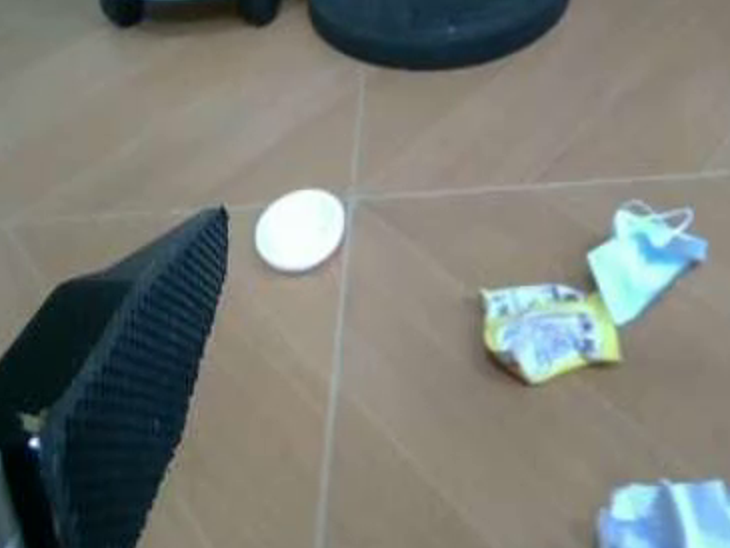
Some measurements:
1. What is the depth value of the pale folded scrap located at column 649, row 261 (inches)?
22.6 in, roughly.
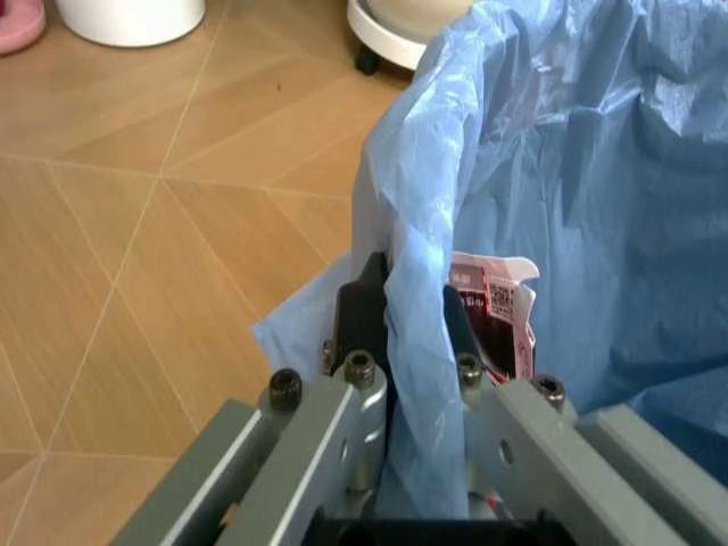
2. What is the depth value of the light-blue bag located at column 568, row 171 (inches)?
6.6 in, roughly.
